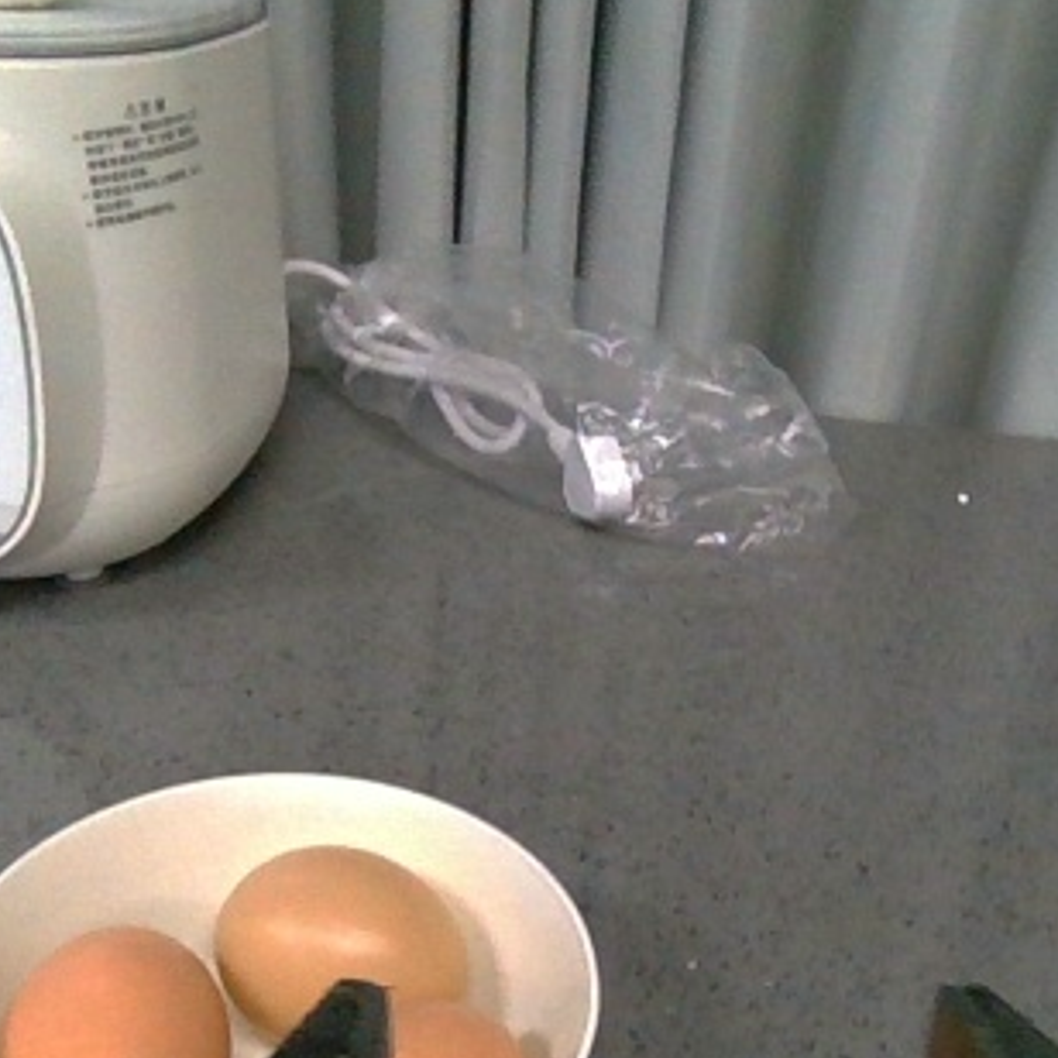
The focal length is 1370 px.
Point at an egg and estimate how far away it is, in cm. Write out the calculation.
Location: (321, 918)
Edges: (219, 957), (447, 908)
Size in the image = sqrt((447 - 219)^2 + (957 - 908)^2) = 233 px
Real size: about 4.6 cm
Distance = focal length * real size / size in the image = 1370 * 4.6 / 233 = 27.0 cm
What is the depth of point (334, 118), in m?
0.60
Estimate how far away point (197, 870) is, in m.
0.29
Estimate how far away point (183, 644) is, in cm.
43.0
